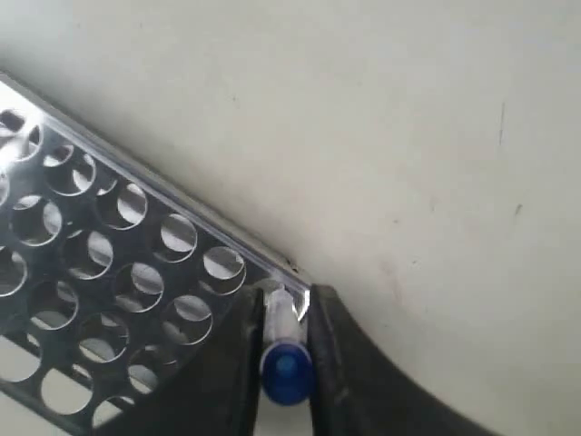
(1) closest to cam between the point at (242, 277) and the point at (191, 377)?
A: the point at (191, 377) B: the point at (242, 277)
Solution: A: the point at (191, 377)
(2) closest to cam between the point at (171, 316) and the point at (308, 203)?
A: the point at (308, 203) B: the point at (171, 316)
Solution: B: the point at (171, 316)
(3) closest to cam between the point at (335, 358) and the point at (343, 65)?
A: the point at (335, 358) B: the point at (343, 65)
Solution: A: the point at (335, 358)
